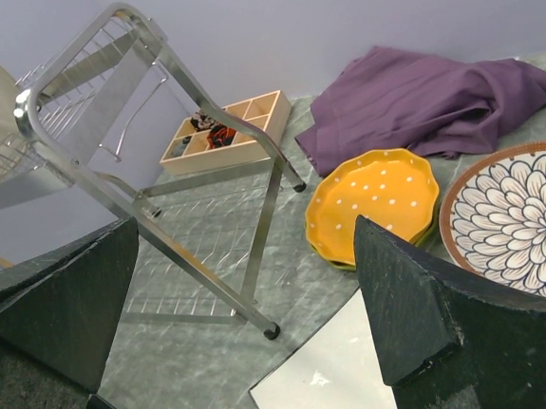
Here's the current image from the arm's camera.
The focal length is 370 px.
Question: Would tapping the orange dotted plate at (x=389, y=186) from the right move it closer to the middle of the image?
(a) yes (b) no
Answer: (a) yes

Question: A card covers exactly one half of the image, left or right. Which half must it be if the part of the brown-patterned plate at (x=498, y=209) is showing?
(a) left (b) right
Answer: (a) left

